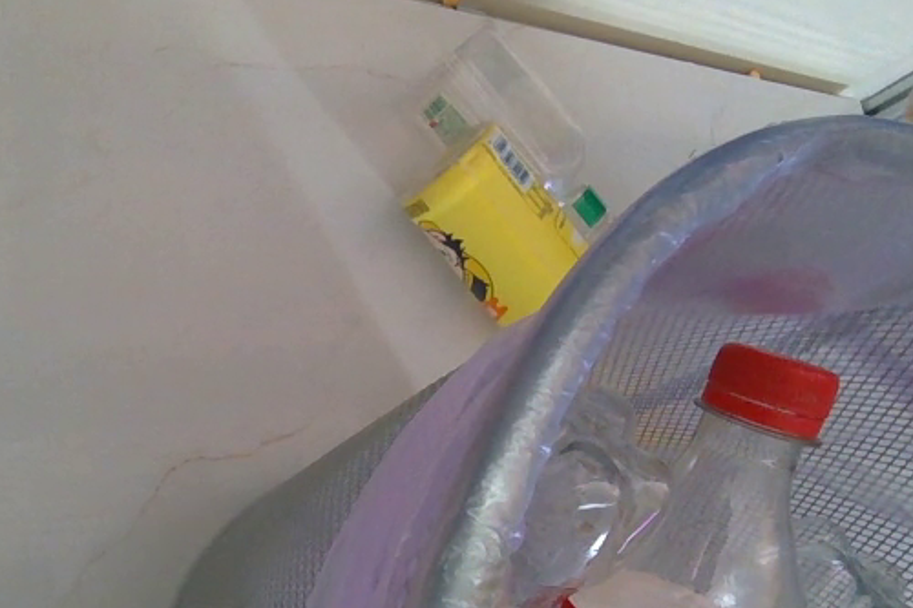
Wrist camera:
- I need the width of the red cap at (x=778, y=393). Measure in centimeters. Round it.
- 2 cm
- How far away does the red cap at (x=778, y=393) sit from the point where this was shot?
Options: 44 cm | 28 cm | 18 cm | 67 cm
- 18 cm
